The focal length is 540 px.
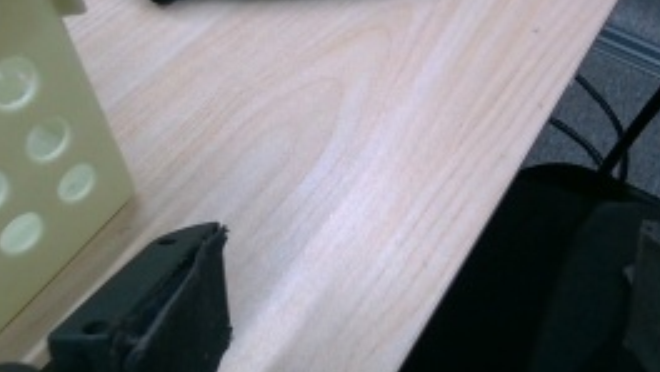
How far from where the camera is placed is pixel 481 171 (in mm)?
156

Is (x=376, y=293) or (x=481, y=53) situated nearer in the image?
(x=376, y=293)

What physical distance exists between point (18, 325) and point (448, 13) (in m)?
0.161

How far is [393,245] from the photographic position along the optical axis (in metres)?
0.142

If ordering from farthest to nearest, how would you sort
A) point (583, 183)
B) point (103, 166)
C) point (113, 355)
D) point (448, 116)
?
1. point (583, 183)
2. point (448, 116)
3. point (103, 166)
4. point (113, 355)

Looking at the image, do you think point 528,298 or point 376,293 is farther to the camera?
point 528,298

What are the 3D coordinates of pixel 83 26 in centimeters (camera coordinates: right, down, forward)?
(-7.9, -5.2, 18.7)

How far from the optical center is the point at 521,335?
0.250m

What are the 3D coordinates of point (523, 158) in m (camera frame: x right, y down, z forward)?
(0.058, -0.008, 0.159)

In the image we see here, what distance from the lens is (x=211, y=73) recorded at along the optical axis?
176 mm

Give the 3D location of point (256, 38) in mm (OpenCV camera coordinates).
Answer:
(-24, -49, 185)

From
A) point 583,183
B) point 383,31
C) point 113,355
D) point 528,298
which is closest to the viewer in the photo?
point 113,355

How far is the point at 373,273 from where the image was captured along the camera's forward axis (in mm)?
138

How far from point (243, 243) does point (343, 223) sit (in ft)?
0.087

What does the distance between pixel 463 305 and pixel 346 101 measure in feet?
0.475

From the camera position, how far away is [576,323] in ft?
0.787

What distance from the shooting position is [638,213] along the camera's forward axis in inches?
10.53

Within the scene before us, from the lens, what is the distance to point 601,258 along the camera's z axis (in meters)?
0.250

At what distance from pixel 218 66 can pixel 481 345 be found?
0.178 metres

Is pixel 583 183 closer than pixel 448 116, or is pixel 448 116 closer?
pixel 448 116

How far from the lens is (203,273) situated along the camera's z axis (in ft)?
0.286

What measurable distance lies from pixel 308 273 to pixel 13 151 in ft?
0.222

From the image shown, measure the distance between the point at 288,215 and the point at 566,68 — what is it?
10.9cm
